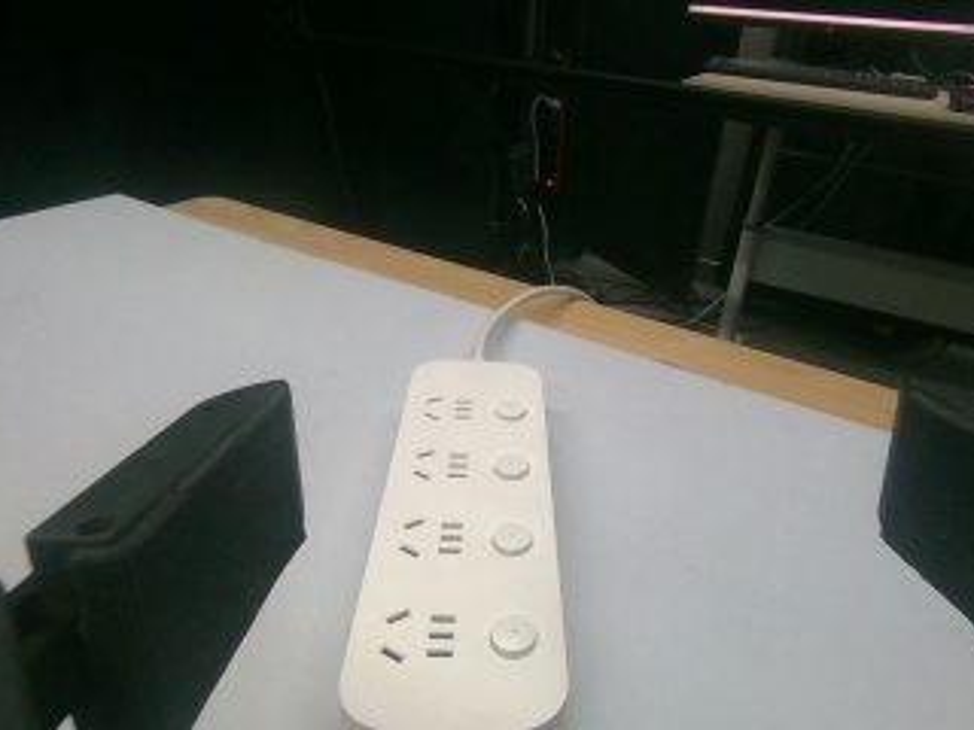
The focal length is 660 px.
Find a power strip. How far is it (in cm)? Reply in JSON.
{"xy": [455, 649], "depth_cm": 20.3}
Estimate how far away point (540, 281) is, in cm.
227.8
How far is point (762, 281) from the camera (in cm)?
180.1
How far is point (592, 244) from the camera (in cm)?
219.3
